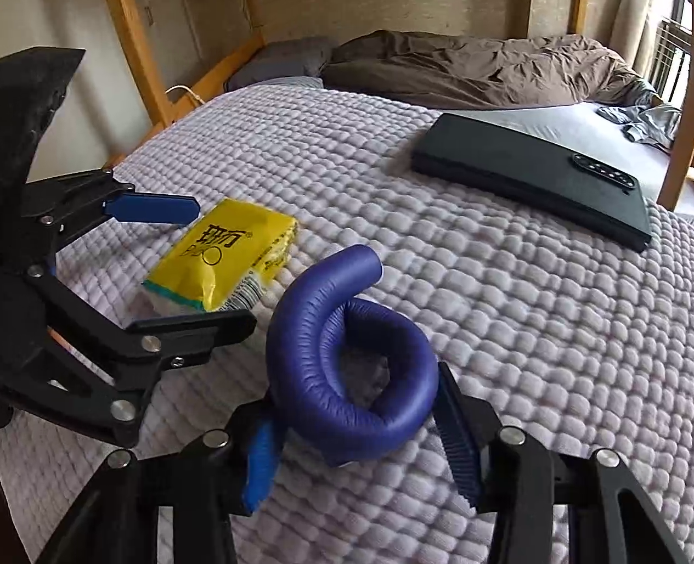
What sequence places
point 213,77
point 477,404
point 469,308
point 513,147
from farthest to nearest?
point 213,77 > point 513,147 > point 469,308 > point 477,404

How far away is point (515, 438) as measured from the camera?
0.221 feet

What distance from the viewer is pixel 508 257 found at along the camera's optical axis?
15.4 cm

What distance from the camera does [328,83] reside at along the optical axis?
49.03 inches

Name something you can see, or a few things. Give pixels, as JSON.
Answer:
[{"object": "coiled purple foam tube", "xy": [348, 352]}]

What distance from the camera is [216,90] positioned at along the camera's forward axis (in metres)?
1.19

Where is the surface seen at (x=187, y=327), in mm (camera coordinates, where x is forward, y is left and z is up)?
(119, 61, -17)

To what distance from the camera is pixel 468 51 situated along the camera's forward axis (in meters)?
1.27

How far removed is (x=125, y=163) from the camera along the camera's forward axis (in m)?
0.28

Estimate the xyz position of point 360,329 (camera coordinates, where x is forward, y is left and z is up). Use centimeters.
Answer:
(11.7, -0.5, -1.7)

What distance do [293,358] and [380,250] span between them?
8.9 centimetres

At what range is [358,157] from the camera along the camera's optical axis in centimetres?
21.7

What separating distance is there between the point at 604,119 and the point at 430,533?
1.64 metres

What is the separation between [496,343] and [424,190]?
100mm

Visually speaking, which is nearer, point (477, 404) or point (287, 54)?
point (477, 404)

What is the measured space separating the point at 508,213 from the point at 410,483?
0.15m

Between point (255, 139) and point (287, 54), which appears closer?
point (255, 139)

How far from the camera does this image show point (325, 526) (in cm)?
9.6
